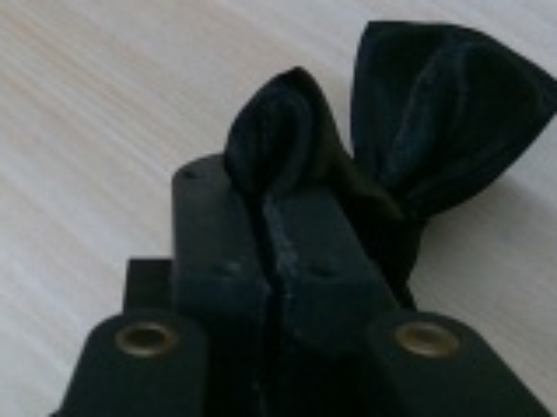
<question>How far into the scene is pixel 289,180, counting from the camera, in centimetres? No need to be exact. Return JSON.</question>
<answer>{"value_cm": 10}</answer>
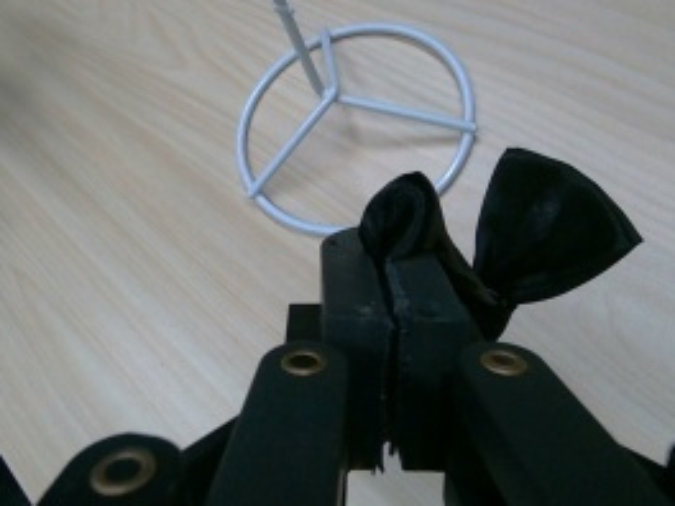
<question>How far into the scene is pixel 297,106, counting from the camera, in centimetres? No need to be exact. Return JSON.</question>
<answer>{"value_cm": 33}</answer>
